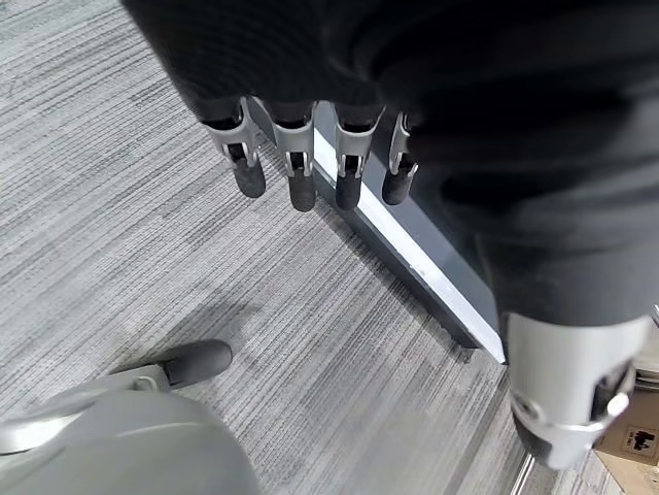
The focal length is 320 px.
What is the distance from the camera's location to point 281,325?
1.910 ft

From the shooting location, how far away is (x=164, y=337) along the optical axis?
0.52m

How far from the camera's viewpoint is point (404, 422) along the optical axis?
0.64 m

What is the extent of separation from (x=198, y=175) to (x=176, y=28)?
563mm

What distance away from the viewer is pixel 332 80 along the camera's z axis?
0.07 metres

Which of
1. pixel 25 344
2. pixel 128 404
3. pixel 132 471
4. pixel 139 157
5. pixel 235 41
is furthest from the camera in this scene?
pixel 139 157

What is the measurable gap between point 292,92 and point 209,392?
0.55 metres

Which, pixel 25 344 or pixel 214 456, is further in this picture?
pixel 25 344

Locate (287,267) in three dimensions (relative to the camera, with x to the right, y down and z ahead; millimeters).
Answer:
(-92, 3, 601)

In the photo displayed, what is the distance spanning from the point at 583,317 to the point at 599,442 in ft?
3.64

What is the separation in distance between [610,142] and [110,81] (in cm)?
70.8

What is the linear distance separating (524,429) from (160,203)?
1.934 ft

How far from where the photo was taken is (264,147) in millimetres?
616

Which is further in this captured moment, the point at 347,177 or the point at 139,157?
the point at 139,157

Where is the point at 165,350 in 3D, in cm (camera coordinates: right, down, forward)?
(-27.3, 13.4, 51.5)

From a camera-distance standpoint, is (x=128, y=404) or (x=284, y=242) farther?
(x=284, y=242)

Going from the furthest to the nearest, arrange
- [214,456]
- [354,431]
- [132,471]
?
[354,431]
[214,456]
[132,471]

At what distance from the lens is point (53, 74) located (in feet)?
1.67

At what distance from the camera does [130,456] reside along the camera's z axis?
0.17 m

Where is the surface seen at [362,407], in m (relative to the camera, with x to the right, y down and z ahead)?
(0.050, 0.269, 0.613)

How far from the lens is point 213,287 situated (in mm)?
552

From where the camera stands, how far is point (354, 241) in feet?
2.15

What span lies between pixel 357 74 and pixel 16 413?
2.076 ft
